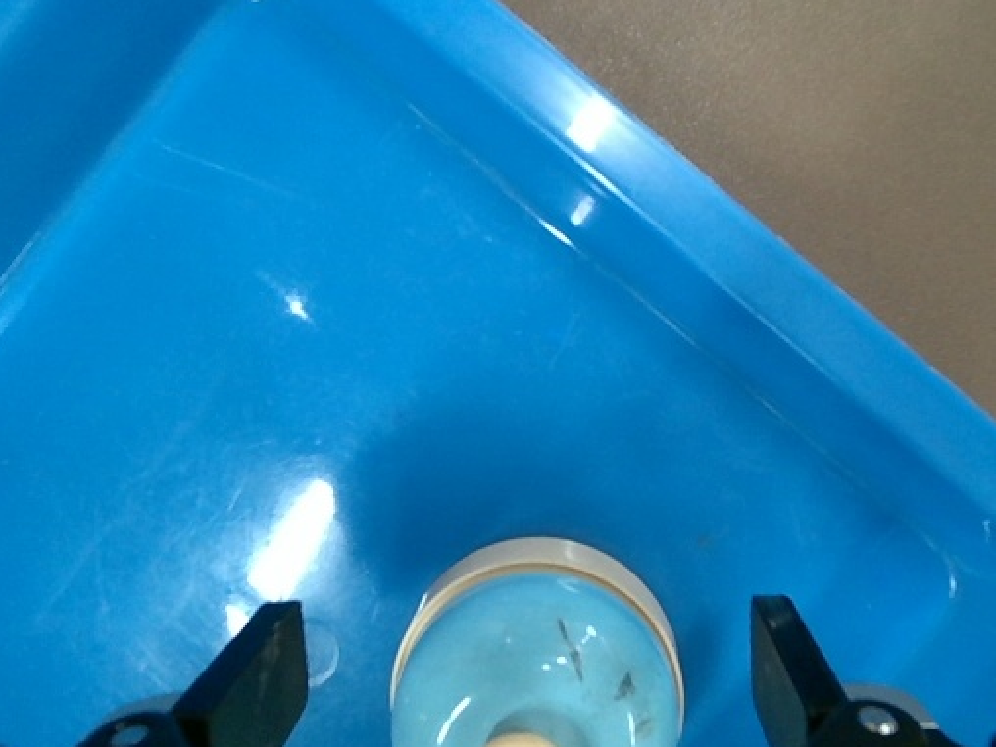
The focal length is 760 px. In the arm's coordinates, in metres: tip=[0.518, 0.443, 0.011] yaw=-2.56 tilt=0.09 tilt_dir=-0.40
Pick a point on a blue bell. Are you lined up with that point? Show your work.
Blue bell: pixel (538, 671)
Where the gripper would land: (526, 612)
Offset right in the image ≈ 0.004 m
Offset up in the image ≈ -0.005 m
Image right, in the arm's axes = (cos(yaw), sin(yaw)) = (cos(-2.56), sin(-2.56)) = (-0.836, -0.549)
Image up, in the arm's axes = (-sin(yaw), cos(yaw)) = (0.549, -0.836)
Move = offset right × image right + offset up × image up = 0.004 × (-0.836, -0.549) + (-0.005) × (0.549, -0.836) = (-0.006, 0.002) m
Target = tip + move = (0.518, 0.443) + (-0.006, 0.002) = (0.512, 0.445) m
Length of the move = √((-0.006)² + 0.002²) = 0.006 m
Lined up (within 0.02 m)? 0.006 < 0.02, so yes
